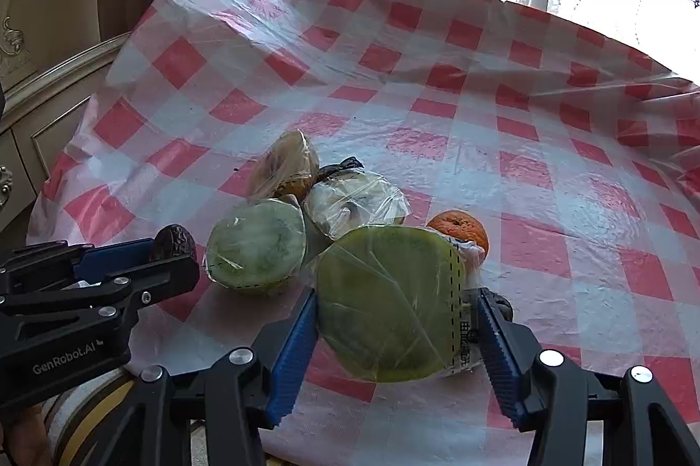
Edge to edge, how wide is the plastic-wrapped green cabbage near <390, 311> in metres? Tell me briefly.

Looks like 0.052m.

From where this photo was taken, how far away is the plastic-wrapped green cabbage near <390, 311> in metres? Tell me briefly.

Around 0.109m.

Length of the straight line joining the red-and-white checked cloth near <638, 207> and the plastic-wrapped green cabbage near <390, 311> in metres? Tell me briefly.

Around 0.327m.

